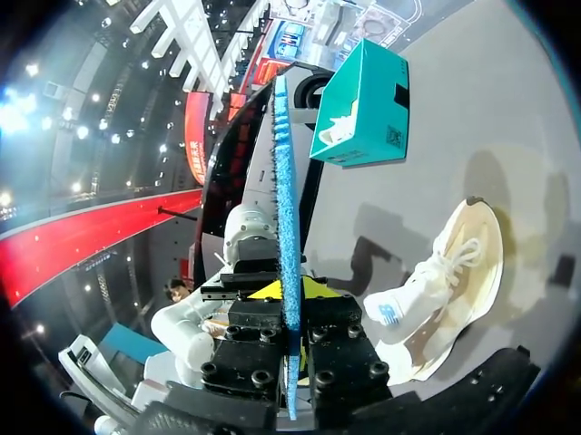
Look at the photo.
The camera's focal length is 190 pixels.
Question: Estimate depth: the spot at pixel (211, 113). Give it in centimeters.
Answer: 481.4 cm.

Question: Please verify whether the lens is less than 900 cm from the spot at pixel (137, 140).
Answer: Yes.

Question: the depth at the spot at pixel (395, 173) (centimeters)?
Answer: 40.0 cm.

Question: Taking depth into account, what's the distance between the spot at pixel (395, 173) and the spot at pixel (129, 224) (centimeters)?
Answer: 601.0 cm.

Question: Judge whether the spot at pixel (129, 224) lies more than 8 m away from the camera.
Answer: No.

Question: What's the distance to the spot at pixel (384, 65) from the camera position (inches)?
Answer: 12.9 in.

